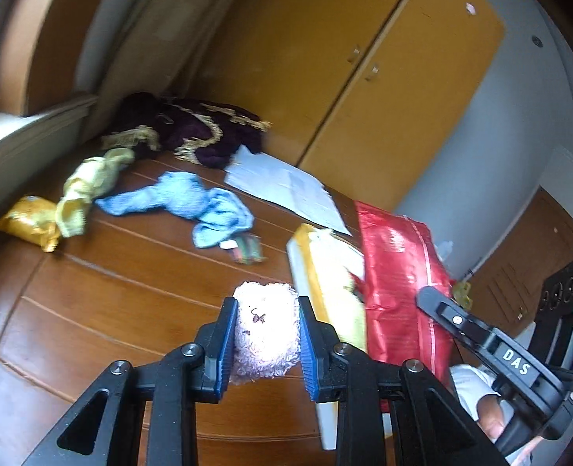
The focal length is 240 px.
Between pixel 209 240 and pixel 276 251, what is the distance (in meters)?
0.10

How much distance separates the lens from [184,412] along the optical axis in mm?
43

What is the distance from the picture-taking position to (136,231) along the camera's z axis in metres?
0.22

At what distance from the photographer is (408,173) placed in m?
0.78

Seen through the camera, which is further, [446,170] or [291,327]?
[446,170]

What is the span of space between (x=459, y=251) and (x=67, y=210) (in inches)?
99.98

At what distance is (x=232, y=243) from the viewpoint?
0.915 feet

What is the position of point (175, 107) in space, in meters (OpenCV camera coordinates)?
(-0.214, -0.253, 0.399)

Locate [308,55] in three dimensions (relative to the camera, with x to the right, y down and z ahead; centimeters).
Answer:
(7.3, -48.7, 53.1)

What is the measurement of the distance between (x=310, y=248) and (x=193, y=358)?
22.6 cm

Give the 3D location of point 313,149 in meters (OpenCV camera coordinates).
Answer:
(0.084, -0.250, 0.696)

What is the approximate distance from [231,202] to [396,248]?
206 mm

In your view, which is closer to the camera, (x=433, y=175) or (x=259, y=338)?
(x=259, y=338)

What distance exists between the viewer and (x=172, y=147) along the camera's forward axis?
395mm

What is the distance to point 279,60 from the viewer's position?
53.3 centimetres

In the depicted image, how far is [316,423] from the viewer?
0.526 ft

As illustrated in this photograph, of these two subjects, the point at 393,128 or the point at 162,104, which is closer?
the point at 162,104

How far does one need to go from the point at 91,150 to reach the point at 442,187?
188.9 centimetres

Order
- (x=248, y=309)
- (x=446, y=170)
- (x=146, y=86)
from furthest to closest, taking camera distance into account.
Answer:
(x=446, y=170) → (x=146, y=86) → (x=248, y=309)

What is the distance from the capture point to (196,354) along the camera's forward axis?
67mm

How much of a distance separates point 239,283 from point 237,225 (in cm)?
7.7

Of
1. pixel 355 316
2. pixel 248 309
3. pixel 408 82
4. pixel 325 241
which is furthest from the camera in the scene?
pixel 408 82

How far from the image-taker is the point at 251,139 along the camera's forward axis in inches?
22.87
